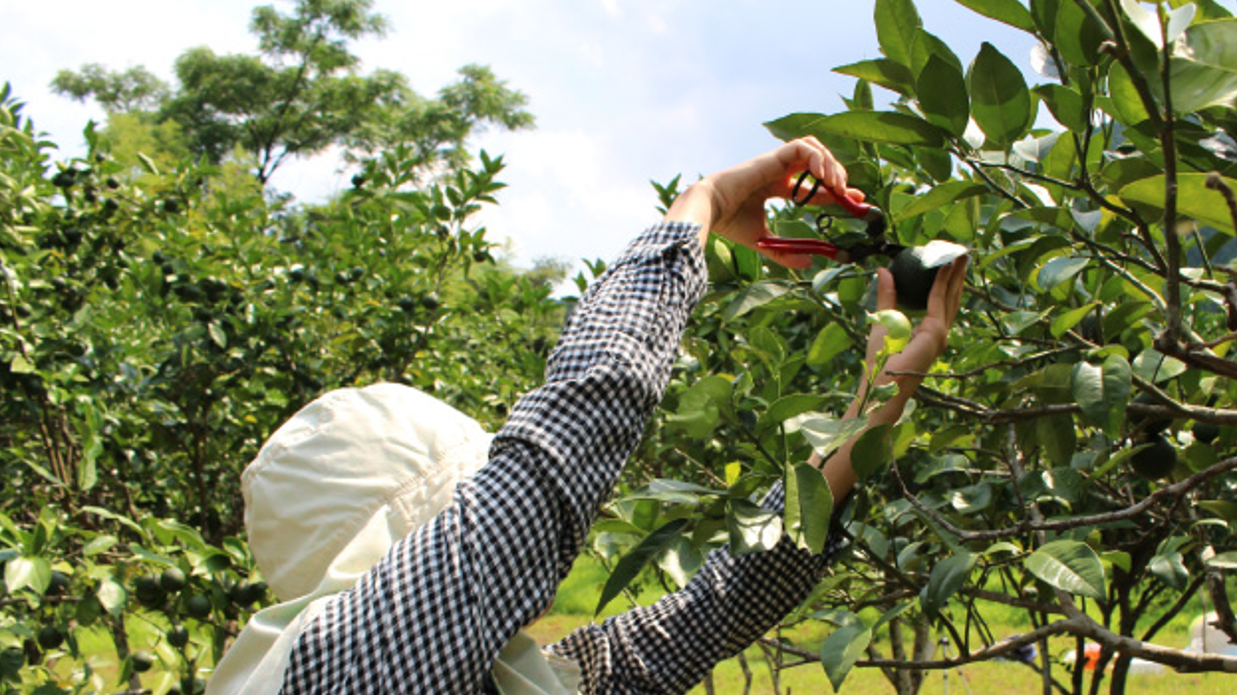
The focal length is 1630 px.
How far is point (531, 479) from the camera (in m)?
1.578
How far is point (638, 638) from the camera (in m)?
1.990
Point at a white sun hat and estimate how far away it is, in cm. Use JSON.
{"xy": [342, 539], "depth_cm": 171.1}
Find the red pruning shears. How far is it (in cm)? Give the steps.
Position in the image: (838, 241)
Edges: (759, 241), (900, 245)
Apparent span = √((900 - 759)² + (245 - 241)²) = 141 px
Actual span ≈ 15.0 cm
Depth = focal length × actual span / apparent span = 1630 × 15.0 / 141 = 173.4 cm
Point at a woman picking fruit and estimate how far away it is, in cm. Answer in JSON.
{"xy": [441, 604], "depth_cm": 156.2}
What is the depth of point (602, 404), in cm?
160.6
